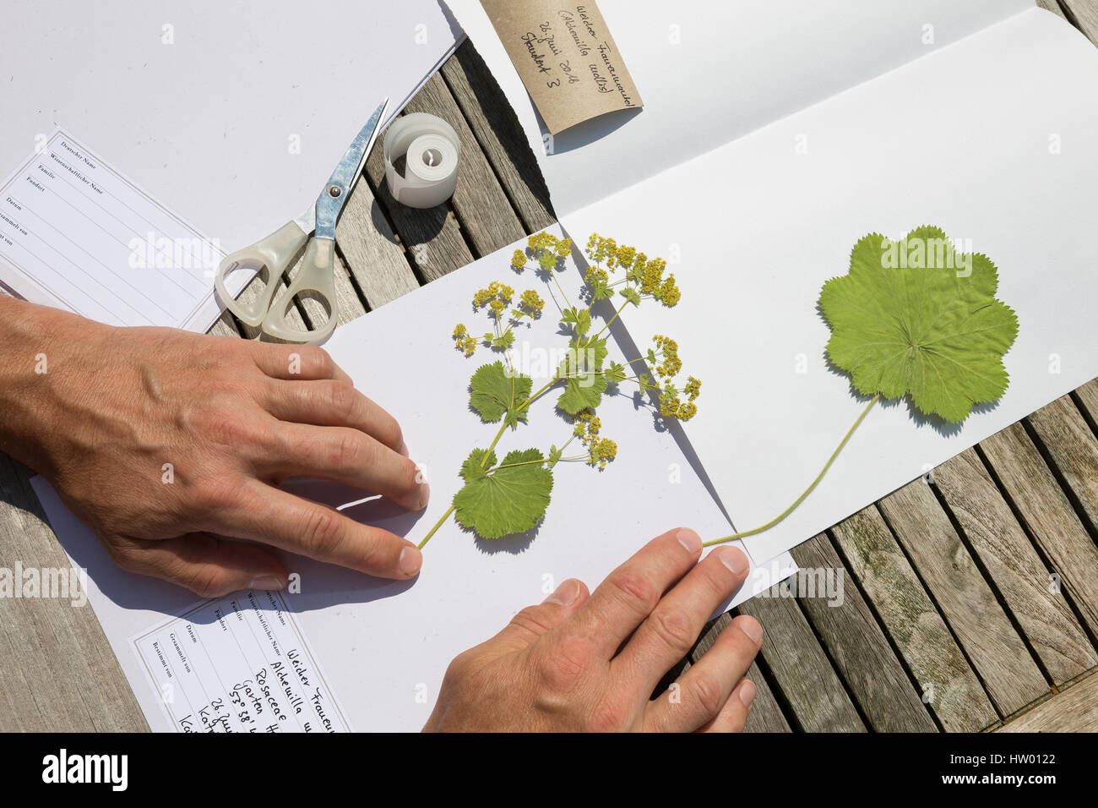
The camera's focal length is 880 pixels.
Report the depth value at the scissors at pixel <291, 245>. (Unit: inches)
around 17.1in
What depth would a depth sensor at the camera report for the roll of clear tape at pixel <421, 160>, in inches?
around 17.0in
What is the depth value of the folded white paper at pixel <457, 564>, in inches?
around 16.8in
Measure the handwritten label card at pixel <238, 668> to the roll of clear tape at pixel <421, 160>, straight line. (Unit: inches)
around 10.2in
Estimate, in the real 3D scene, the distance from the folded white paper at pixel <457, 564> to the scissors at pixel <291, 245>. (Unit: inches)
around 7.0in
How far is the point at <765, 145> away from the point at <423, 76>, in inches?
around 7.2in
